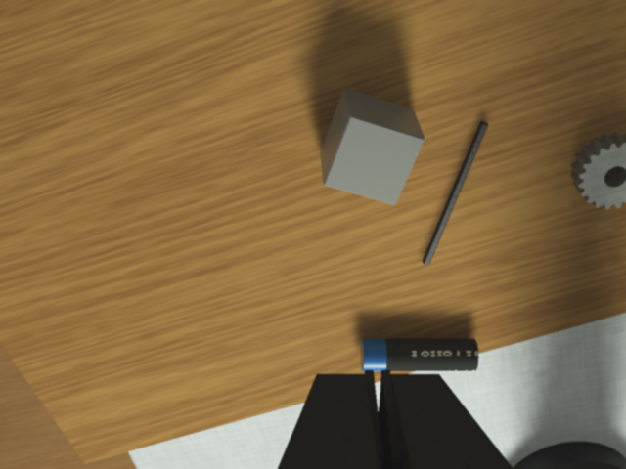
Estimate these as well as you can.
In this image, is the cube at column 371, row 147 over 70 cm away from the camera?
[A] No
[B] Yes

A

From the viewpoint of this shot, is the battery at column 420, row 355 under 30 cm away?
[A] Yes
[B] No

B

Where along the depth axis is the spot at pixel column 569, row 341, counting from the camera?
[A] 191.7 cm
[B] 118.8 cm
[C] 45.6 cm
[D] 73.6 cm

C

What's the depth of the gear at column 618, row 180 in this frame?
[A] 19.0 cm
[B] 39.2 cm
[C] 80.9 cm

B

I want the depth gap: how far behind the spot at pixel column 190, row 29 is the spot at pixel column 59, row 327?
[A] 8.2 cm
[B] 4.3 cm

A

Estimate how far from the lens the spot at pixel column 37, row 318 is.
[A] 22.9 cm
[B] 12.1 cm
[C] 6.4 cm
[D] 43.3 cm

D

What's the camera depth reading for the spot at pixel column 35, row 280?
[A] 42.0 cm
[B] 26.9 cm
[C] 65.7 cm

A

What's the z-distance of the spot at pixel column 422, row 181 from the camera?
[A] 13.8 cm
[B] 39.8 cm
[C] 23.4 cm
[D] 67.6 cm

B

